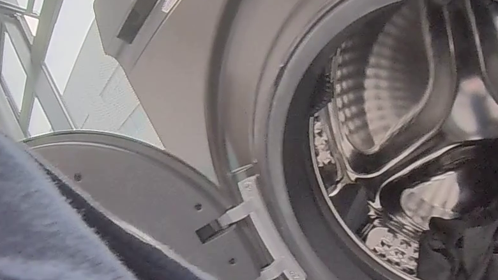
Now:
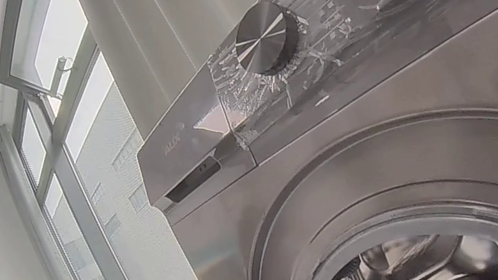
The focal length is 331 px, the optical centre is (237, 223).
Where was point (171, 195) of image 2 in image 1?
[122, 33]
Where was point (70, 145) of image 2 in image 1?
[50, 66]
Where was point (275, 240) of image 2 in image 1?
[232, 56]
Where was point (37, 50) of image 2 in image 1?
out of view
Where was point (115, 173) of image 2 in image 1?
[96, 88]
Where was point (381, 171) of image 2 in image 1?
out of view
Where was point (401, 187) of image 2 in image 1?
out of view
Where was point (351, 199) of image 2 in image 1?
out of view
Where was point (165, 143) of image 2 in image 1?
out of view
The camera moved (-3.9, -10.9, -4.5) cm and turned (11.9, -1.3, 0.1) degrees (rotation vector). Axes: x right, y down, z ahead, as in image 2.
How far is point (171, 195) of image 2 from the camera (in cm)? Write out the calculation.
Same point in image 1: (122, 33)
Lens distortion: too large to triangulate
Estimated depth ~ 43.6 cm
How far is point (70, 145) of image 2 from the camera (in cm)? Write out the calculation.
Same point in image 1: (50, 66)
Lens distortion: too large to triangulate
Estimated depth ~ 256.4 cm
